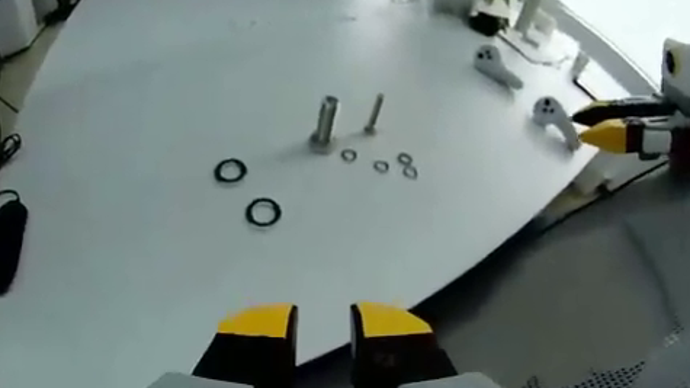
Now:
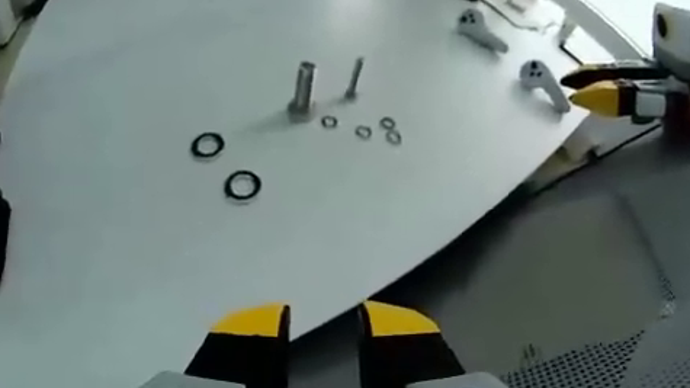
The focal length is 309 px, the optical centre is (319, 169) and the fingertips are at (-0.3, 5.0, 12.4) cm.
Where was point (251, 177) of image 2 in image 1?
[272, 205]
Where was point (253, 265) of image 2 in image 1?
[269, 290]
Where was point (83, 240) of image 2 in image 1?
[99, 252]
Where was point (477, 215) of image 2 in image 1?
[488, 250]
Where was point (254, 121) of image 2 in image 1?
[276, 150]
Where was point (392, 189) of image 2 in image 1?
[408, 223]
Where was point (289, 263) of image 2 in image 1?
[305, 290]
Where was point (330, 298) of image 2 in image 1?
[342, 325]
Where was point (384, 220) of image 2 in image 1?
[398, 252]
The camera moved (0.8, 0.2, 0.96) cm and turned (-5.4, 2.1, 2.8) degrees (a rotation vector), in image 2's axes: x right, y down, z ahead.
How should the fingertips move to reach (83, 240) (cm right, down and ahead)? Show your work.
Match in image 1: (99, 252)
Lens distortion: too large to triangulate
Depth ≈ 22.4 cm
Right of the camera ≈ -22.4 cm
Down from the camera ≈ 6.8 cm
From the fingertips = (right, down, depth) - fingertips = (-22.4, 6.8, 22.4) - (-0.3, 5.0, 12.4) = (-22.1, 1.8, 10.0) cm
Would the fingertips close on that exact spot? no
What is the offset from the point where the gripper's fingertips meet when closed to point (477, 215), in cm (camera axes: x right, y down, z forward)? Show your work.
Match in image 1: (488, 250)
Lens distortion: too large to triangulate
Depth ≈ 29.8 cm
Right of the camera ≈ 17.0 cm
Down from the camera ≈ 5.0 cm
From the fingertips = (right, down, depth) - fingertips = (17.0, 5.0, 29.8) - (-0.3, 5.0, 12.4) = (17.3, 0.0, 17.4) cm
Would the fingertips close on that exact spot? no
